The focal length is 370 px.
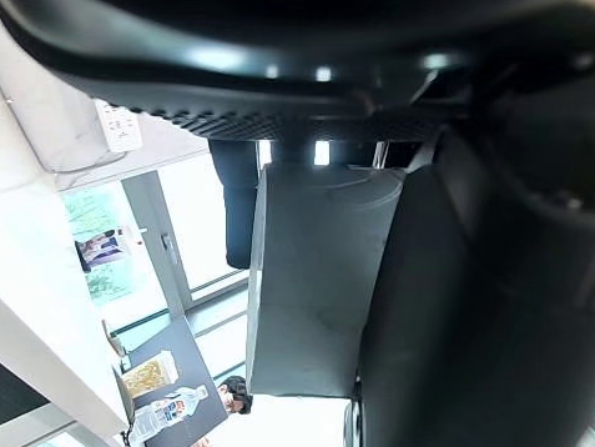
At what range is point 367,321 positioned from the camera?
0.078 m

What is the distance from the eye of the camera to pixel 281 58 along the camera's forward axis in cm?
4.8

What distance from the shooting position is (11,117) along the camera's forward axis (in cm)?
72.4

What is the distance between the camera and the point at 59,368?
0.415m

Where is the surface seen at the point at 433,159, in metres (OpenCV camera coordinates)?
(0.020, -0.009, 0.054)

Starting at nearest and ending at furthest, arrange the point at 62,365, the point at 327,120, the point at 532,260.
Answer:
the point at 532,260 → the point at 327,120 → the point at 62,365

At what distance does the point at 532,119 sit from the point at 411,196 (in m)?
0.018

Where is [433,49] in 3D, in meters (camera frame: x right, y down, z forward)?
(0.017, -0.021, 0.045)

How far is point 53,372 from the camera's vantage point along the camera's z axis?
412mm

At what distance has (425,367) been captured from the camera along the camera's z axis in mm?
54

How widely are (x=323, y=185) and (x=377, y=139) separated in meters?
0.020

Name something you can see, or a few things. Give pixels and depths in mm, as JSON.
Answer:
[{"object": "grey cup", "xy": [316, 280], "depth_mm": 85}]

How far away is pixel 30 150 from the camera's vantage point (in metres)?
0.796

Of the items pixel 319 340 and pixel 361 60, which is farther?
pixel 319 340

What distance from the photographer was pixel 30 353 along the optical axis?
37.3cm

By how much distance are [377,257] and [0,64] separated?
0.854m

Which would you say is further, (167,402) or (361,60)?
(167,402)

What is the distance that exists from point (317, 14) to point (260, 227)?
63mm
